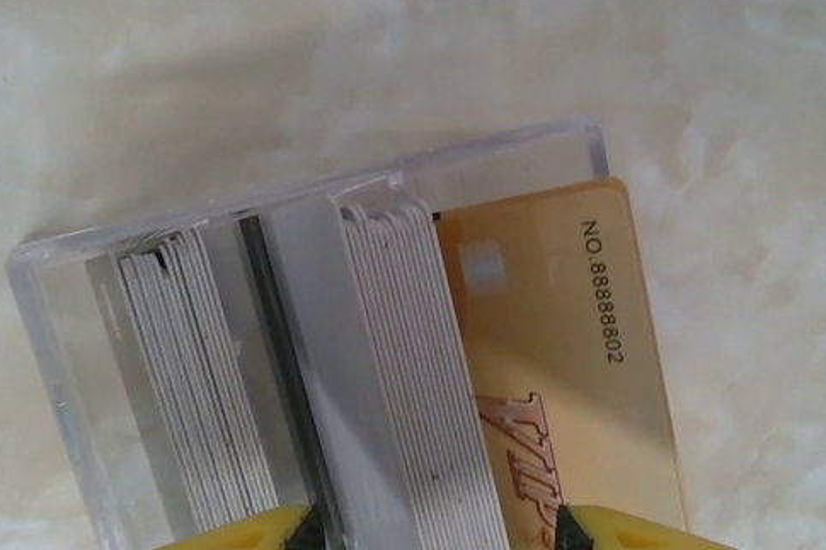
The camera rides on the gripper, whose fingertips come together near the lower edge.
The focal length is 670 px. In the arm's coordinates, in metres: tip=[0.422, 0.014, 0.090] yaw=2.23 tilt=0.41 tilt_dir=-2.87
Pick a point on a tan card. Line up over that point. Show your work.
Tan card: at (542, 264)
Spot straight below the gripper: (426, 498)
Offset right in the picture ~ 0.021 m
Offset up in the picture ~ 0.037 m
Picture right, in the arm's axes = (cos(yaw), sin(yaw)) = (cos(2.23), sin(2.23)) = (-0.612, 0.790)
Picture up, in the arm's axes = (-sin(yaw), cos(yaw)) = (-0.790, -0.612)
Move = offset right * picture right + offset up * picture up = 0.021 * (-0.612, 0.790) + 0.037 * (-0.790, -0.612) = (-0.042, -0.006) m
Goal = tip + move = (0.422, 0.014) + (-0.042, -0.006) = (0.380, 0.008) m
Length of the move = sqrt((-0.042)**2 + (-0.006)**2) = 0.042 m
Lined up to begin with (within 0.02 m)? 0.042 >= 0.02, so no
